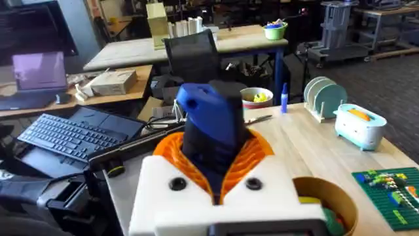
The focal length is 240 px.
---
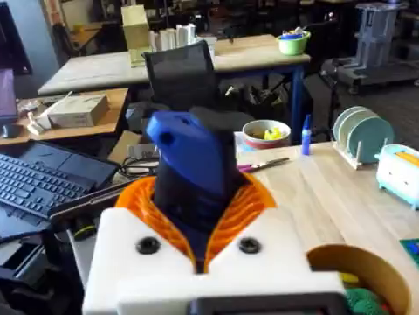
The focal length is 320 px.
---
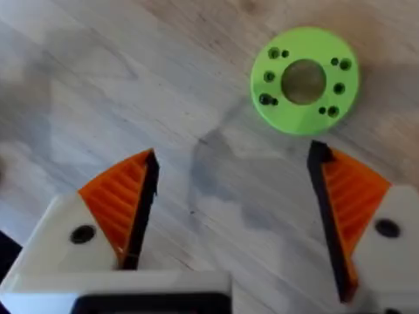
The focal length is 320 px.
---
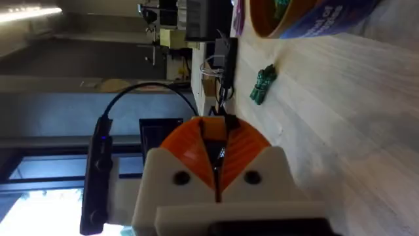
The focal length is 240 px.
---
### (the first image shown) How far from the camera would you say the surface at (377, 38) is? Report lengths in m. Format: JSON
{"value_m": 3.89}

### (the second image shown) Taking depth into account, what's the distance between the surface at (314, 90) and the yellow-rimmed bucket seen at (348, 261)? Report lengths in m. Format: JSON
{"value_m": 3.57}

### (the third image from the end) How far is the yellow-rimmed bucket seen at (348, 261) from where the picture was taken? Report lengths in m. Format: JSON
{"value_m": 0.51}

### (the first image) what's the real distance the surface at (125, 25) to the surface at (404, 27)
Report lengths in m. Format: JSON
{"value_m": 5.04}

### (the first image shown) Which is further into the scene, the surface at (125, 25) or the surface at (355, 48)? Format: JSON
{"value": "surface at (125, 25)"}

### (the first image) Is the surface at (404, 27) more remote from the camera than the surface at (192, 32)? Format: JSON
{"value": true}

